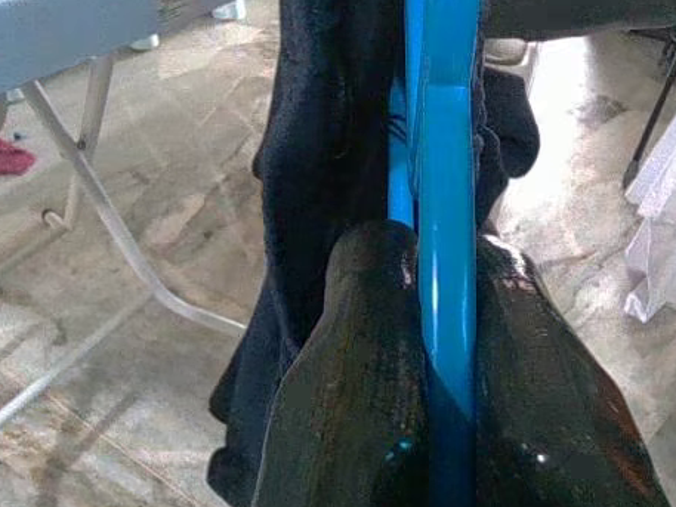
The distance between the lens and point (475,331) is 2.7 inches.
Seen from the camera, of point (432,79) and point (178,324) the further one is point (178,324).
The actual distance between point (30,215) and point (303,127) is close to 49.0 inches.
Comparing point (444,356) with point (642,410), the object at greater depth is point (642,410).
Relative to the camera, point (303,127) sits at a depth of 4.6 inches.
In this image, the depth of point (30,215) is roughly 47.7 inches.
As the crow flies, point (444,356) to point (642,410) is 42.3 inches.
